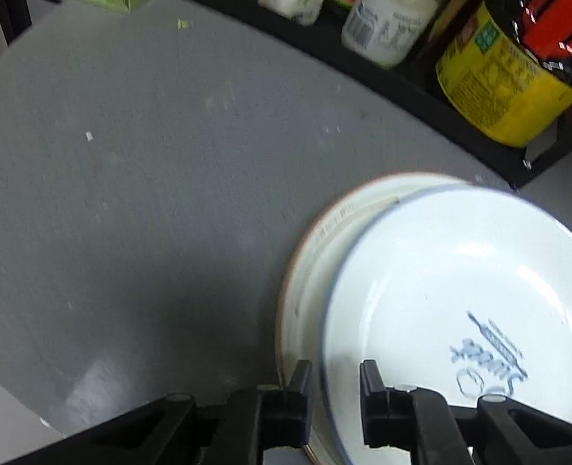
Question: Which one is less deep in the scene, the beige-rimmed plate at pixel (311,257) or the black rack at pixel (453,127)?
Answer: The beige-rimmed plate.

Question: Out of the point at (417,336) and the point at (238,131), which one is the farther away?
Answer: The point at (238,131).

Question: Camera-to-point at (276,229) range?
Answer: Roughly 230 millimetres.

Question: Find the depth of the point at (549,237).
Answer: Roughly 204 millimetres.

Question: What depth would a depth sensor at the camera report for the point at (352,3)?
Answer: Roughly 283 millimetres.

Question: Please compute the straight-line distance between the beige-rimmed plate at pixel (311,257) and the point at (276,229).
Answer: Roughly 49 millimetres.

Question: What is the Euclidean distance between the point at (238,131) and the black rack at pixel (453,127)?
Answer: Roughly 154 millimetres.

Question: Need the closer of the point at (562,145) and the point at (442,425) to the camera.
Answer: The point at (442,425).

